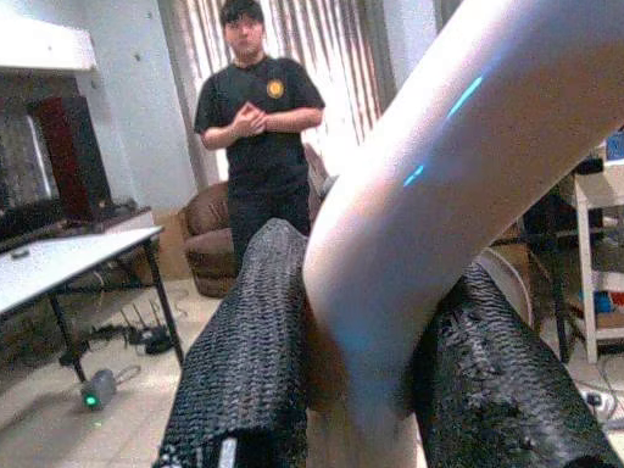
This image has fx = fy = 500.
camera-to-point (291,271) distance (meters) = 0.081
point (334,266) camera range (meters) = 0.071
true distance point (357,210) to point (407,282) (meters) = 0.012
